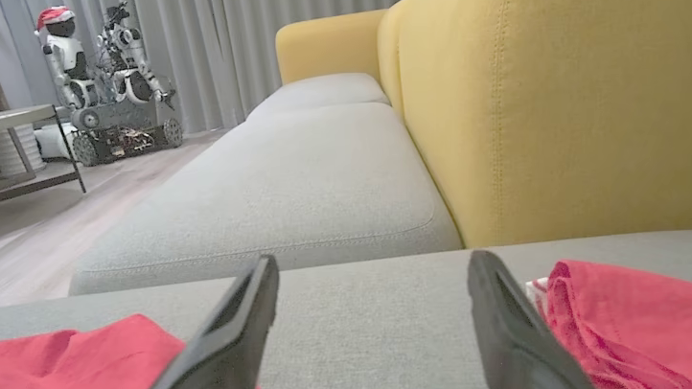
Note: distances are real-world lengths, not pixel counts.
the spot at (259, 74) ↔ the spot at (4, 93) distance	1753 millimetres
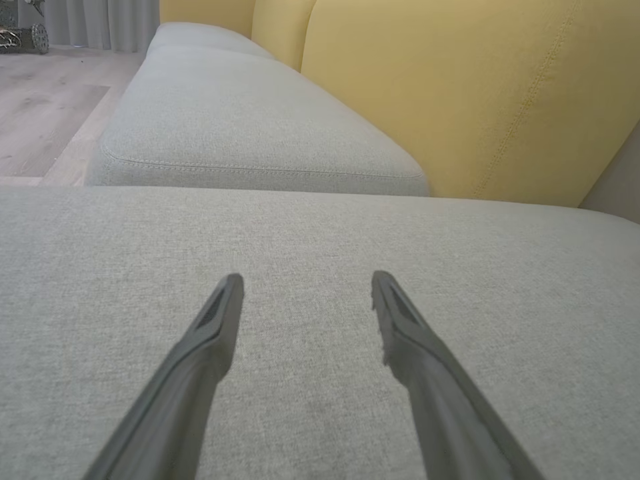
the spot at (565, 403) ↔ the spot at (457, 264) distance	115 millimetres
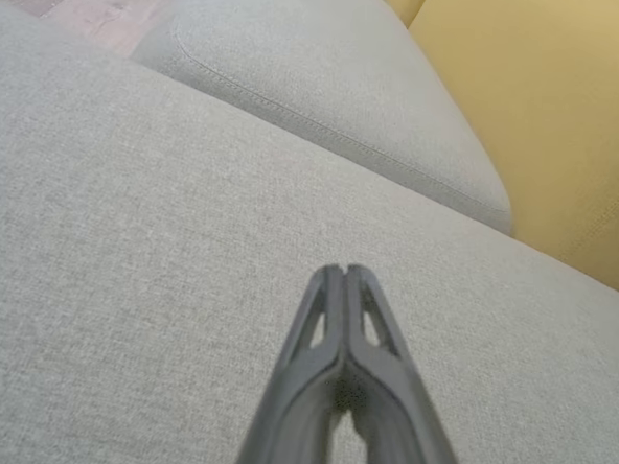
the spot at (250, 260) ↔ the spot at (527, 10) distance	985 millimetres
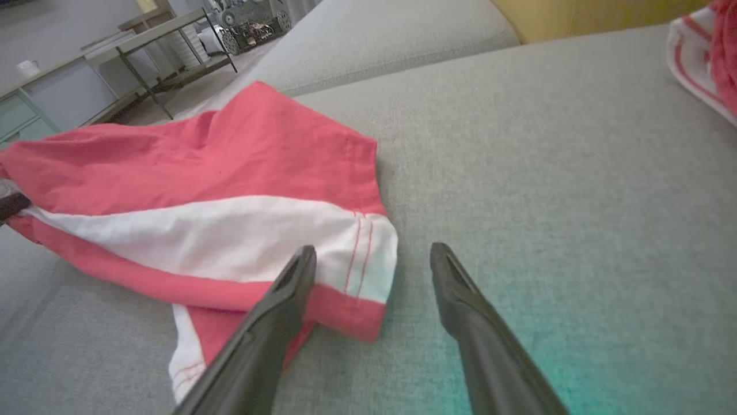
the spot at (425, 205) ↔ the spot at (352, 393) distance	91 millimetres
